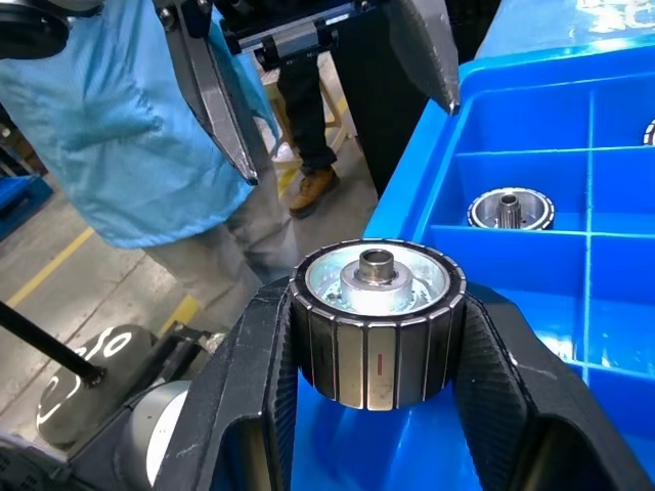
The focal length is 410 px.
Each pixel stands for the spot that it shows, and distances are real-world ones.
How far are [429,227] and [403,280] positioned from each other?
0.087 meters

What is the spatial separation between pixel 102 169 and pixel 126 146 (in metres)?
0.052

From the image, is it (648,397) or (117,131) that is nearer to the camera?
(648,397)

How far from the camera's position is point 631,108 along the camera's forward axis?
0.187 metres

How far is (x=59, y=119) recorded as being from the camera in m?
0.511

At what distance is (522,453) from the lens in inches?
2.37

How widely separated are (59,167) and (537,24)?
24.54 inches

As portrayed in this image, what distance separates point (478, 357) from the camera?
73 mm

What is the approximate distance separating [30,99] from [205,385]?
58.7 cm

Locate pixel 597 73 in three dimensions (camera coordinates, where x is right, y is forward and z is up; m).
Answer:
(0.129, 0.186, 0.081)

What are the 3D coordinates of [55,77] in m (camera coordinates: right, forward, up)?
(-0.320, 0.478, 0.203)

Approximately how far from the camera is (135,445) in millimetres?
269

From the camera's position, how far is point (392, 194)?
0.163 meters

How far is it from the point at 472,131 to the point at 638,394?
0.147 m

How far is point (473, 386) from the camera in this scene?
7.5 cm

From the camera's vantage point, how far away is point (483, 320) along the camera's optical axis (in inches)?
2.91

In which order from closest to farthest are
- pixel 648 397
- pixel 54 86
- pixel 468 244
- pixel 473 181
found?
1. pixel 648 397
2. pixel 468 244
3. pixel 473 181
4. pixel 54 86

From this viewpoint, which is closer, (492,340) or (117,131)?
(492,340)

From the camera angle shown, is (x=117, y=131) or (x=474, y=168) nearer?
(x=474, y=168)

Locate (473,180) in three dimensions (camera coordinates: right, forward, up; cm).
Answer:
(7.3, 19.3, 3.2)

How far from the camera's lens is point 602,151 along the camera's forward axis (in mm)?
163

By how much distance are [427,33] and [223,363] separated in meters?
0.116

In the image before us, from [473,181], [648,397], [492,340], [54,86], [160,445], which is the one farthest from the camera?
[54,86]
